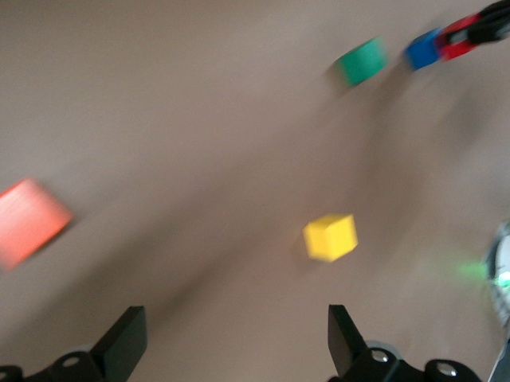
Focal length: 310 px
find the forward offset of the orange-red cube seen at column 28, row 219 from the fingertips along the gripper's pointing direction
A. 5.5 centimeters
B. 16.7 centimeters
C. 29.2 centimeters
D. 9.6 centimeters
D
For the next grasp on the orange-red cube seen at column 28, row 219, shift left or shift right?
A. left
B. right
A
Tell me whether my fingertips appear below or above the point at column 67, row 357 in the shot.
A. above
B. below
A
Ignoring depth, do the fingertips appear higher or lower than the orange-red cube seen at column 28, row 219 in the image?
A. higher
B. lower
B
